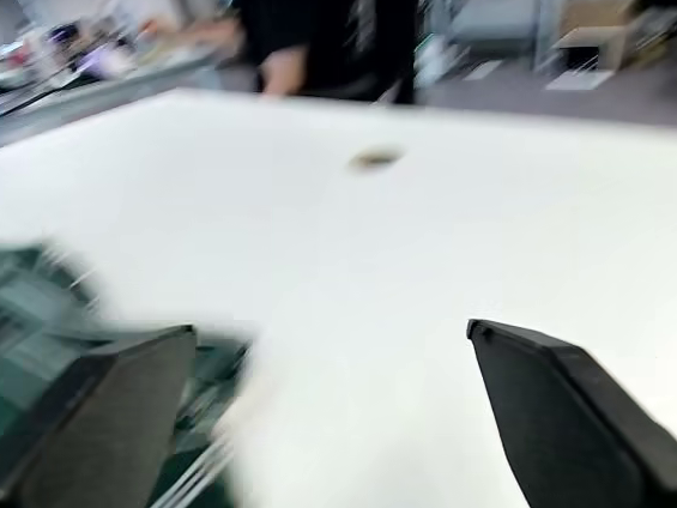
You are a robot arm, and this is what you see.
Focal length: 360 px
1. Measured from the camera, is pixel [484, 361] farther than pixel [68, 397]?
yes
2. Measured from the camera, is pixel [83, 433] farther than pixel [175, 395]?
no
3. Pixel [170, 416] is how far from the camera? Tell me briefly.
The z-distance from the camera to pixel [170, 416] is 88 millimetres.
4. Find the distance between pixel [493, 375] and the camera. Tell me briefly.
From the lens, pixel [493, 375] is about 88 millimetres away.
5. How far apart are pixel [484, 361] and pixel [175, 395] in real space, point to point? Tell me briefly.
The actual distance between pixel [484, 361] and pixel [175, 395] is close to 80 millimetres.
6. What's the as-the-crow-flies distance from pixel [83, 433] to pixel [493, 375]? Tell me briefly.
The 3D distance between pixel [83, 433] and pixel [493, 375] comes to 86 millimetres.
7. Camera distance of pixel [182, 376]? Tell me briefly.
The camera sees pixel [182, 376] at a depth of 93 millimetres.
